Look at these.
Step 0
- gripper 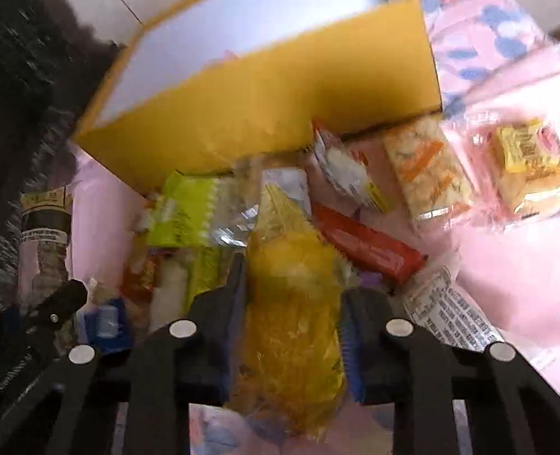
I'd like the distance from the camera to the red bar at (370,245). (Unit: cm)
The red bar at (370,245) sits about 23 centimeters away.
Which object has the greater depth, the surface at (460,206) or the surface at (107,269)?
It's the surface at (107,269).
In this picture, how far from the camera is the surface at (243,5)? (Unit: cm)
It's about 37 centimeters away.
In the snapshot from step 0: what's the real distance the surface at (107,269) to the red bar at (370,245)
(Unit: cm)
~32 centimeters
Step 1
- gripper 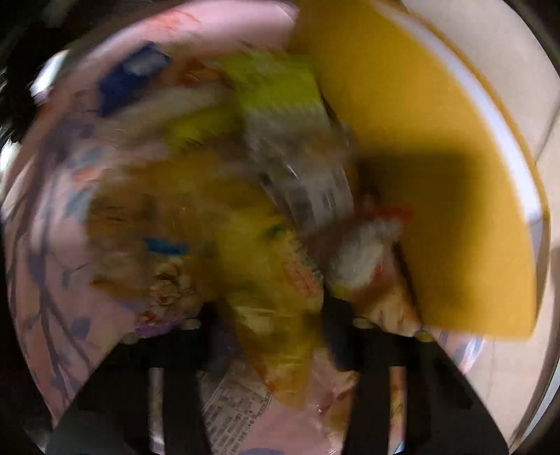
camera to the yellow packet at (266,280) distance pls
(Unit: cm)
Looks like 11 centimeters.
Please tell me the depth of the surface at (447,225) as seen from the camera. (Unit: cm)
Maybe 9 centimeters.
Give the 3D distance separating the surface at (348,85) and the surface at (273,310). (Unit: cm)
Just about 15 centimeters.
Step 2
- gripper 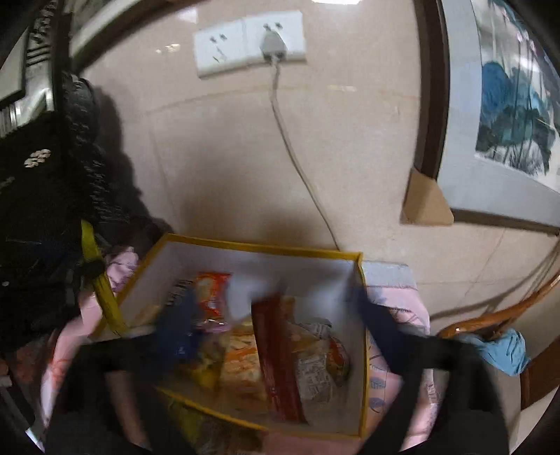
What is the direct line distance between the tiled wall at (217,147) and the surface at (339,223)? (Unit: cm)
Just about 25 centimeters.
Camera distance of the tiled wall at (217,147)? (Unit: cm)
Depth: 34 centimeters.
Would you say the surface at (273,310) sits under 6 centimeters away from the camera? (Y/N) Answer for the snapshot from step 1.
N
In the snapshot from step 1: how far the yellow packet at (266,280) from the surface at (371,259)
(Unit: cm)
About 6 centimeters, straight-line.
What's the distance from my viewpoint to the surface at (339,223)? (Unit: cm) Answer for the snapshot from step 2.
Its depth is about 38 centimeters.
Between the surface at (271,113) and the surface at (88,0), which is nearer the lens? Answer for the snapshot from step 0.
Going with the surface at (271,113).
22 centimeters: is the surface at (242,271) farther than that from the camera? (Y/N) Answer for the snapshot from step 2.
Y
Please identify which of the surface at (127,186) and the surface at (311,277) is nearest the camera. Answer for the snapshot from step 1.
The surface at (311,277) is the nearer one.
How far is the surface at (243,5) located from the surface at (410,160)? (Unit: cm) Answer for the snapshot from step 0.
30 centimeters or so.
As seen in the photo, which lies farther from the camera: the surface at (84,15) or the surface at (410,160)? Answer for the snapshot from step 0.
That would be the surface at (84,15).
